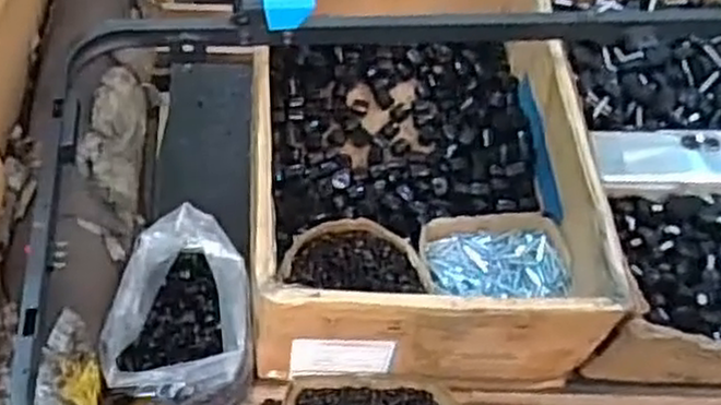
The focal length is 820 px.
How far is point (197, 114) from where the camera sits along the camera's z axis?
1107 mm

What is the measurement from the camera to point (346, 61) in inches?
44.58

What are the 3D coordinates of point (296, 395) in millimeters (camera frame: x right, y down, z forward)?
(-66, 199, 841)

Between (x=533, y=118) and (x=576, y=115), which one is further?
(x=533, y=118)

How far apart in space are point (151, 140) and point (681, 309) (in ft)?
2.248

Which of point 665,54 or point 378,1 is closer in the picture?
point 378,1

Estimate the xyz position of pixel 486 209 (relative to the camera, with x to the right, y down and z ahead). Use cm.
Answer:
(14.6, 0.8, 101.3)

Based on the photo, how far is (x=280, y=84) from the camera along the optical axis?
3.549 feet

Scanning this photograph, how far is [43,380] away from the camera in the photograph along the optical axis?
0.654m

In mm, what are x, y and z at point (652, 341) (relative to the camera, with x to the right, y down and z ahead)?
(271, 132, 826)

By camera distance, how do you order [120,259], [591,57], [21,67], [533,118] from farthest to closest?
[591,57], [533,118], [21,67], [120,259]

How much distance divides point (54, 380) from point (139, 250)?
0.160 meters

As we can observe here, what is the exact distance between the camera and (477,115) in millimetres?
1088

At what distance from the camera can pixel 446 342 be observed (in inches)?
31.99

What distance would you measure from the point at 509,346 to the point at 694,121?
0.444 metres

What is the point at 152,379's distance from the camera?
740mm

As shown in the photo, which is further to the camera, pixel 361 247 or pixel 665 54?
pixel 665 54

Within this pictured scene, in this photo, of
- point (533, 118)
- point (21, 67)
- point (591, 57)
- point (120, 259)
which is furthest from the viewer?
point (591, 57)

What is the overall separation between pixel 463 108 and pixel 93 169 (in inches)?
20.09

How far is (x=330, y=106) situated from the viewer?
3.585 feet

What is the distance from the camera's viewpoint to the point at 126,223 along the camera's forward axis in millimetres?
793

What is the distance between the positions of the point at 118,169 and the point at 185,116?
30.5cm

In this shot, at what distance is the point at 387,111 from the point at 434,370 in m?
0.388
